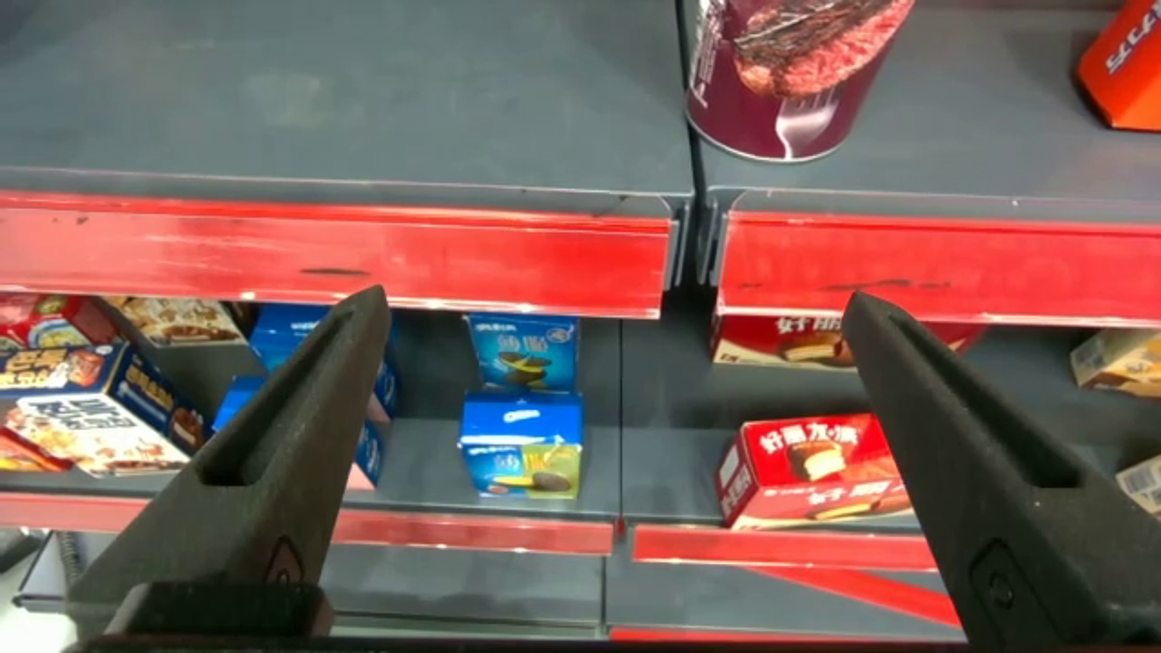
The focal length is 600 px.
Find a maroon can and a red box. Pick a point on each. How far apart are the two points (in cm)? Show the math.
Maroon can: pixel (788, 60), depth ≈ 18.4 cm
Red box: pixel (808, 472), depth ≈ 44.6 cm
Offset across the image ≈ 22.2 cm
Depth offset = 44.6 - 18.4 = 26.2 cm
Total distance = √(offset across the image² + depth offset²) = √(22.2² + 26.2²) = 34.3 cm
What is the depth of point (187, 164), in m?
0.224
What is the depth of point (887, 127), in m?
0.224
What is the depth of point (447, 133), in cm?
23.1
